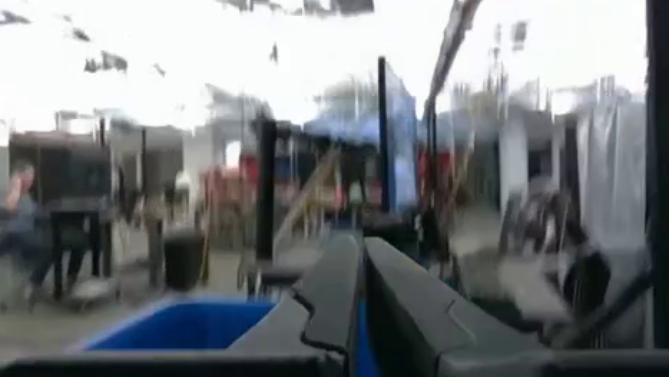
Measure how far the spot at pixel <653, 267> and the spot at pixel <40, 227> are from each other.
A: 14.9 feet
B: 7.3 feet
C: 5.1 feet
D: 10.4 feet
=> A
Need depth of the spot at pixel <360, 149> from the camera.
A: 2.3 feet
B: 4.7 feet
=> B
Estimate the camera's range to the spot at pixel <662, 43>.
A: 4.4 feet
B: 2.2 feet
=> B
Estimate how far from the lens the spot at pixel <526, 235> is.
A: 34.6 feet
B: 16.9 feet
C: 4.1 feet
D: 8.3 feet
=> D
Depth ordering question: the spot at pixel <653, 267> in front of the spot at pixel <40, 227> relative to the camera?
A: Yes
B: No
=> A
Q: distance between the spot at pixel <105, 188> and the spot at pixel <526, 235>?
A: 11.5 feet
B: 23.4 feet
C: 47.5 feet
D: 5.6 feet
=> A
